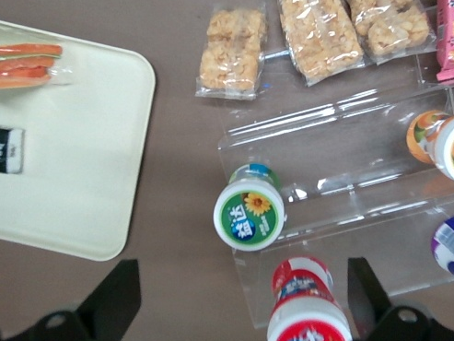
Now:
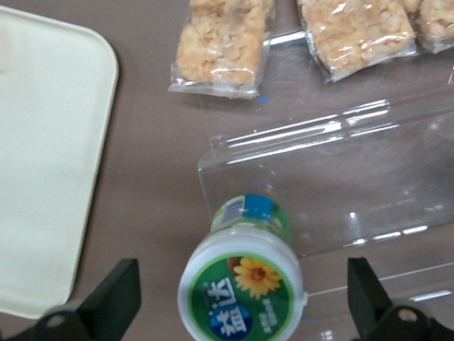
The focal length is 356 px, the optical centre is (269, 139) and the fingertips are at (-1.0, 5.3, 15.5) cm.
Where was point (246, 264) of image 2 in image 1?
[251, 197]
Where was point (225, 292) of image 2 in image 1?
[239, 213]
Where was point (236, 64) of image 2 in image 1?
[241, 76]
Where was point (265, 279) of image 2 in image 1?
[262, 205]
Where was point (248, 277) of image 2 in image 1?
[252, 204]
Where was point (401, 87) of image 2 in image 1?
[359, 87]
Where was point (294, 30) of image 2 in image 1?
[281, 49]
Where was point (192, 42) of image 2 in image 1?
[209, 62]
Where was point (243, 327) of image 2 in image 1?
[250, 232]
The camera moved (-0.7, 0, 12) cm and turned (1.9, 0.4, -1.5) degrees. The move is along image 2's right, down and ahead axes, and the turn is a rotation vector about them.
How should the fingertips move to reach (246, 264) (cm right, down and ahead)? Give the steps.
Same point in image 1: (251, 197)
Lens distortion: small
With the camera's turn undone = (251, 197) rotated by (-1.9, -0.4, 1.5) degrees = (247, 209)
Disparity in y = 209 - 264 = -55 px
Pixels from centre = 209 - 139 = 70 px
Depth = (focal length · move down - pixels from centre · move ahead) / disparity = (356 · 0 - 70 · 12) / (-55) = (0 - 840) / (-55) = -840 / (-55) = 15.3 cm
Right of the camera = (x - centre x) · depth / focal length = (246 - 269) · 15.3 / 356 = -1.0 cm
Down from the camera = (y - centre y) · depth / focal length = (264 - 139) · 15.3 / 356 = 5.4 cm
Offset = (right, down, depth) - fingertips = (-1.0, 5.4, 15.3) - (-1.0, 5.3, 15.5) = (0.0, 0.1, -0.2) cm
Between the fingers? yes
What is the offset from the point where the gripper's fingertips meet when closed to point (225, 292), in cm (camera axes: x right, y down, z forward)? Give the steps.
Same point in image 1: (239, 213)
Lens distortion: small
With the camera's turn undone = (239, 213) rotated by (-1.9, -0.4, 1.5) degrees = (234, 225)
Disparity in y = 225 - 292 = -67 px
Pixels from centre = 225 - 139 = 86 px
Depth = (focal length · move down - pixels from centre · move ahead) / disparity = (356 · 0 - 86 · 12) / (-67) = (0 - 1032) / (-67) = -1032 / (-67) = 15.4 cm
Right of the camera = (x - centre x) · depth / focal length = (225 - 269) · 15.4 / 356 = -1.9 cm
Down from the camera = (y - centre y) · depth / focal length = (292 - 139) · 15.4 / 356 = 6.6 cm
Offset = (right, down, depth) - fingertips = (-1.9, 6.6, 15.4) - (-1.0, 5.3, 15.5) = (-0.9, 1.3, -0.1) cm
Between the fingers? maybe
